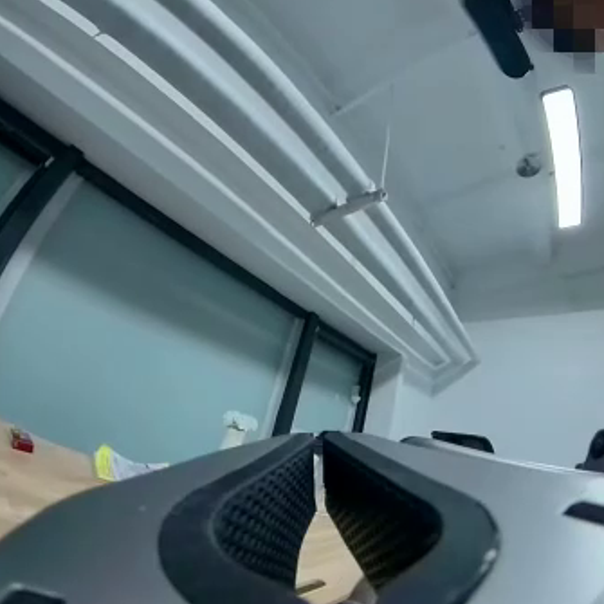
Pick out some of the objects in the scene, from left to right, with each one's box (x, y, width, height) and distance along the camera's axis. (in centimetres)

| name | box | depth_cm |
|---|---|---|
| yellow and white packet | [94, 444, 75, 37] | 59.1 |
| white bottle | [220, 411, 38, 38] | 84.5 |

